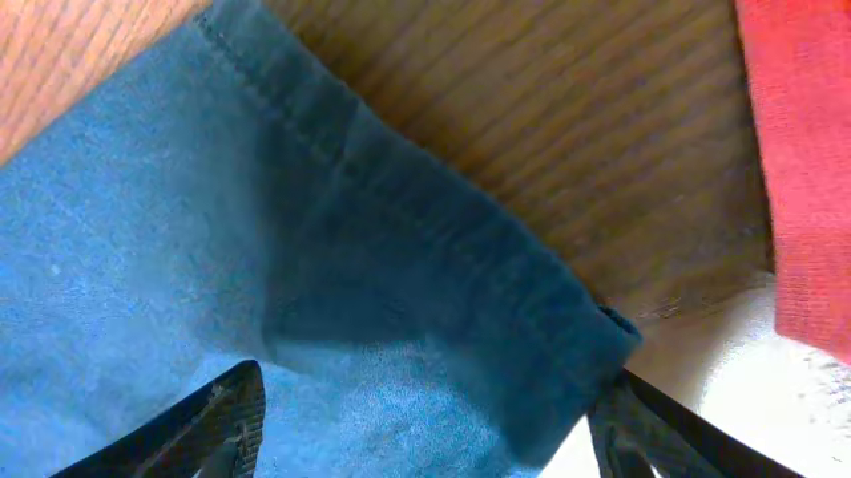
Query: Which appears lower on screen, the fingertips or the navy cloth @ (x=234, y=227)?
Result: the fingertips
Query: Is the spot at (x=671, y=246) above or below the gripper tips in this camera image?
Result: above
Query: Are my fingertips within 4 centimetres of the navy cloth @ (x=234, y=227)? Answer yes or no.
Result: no
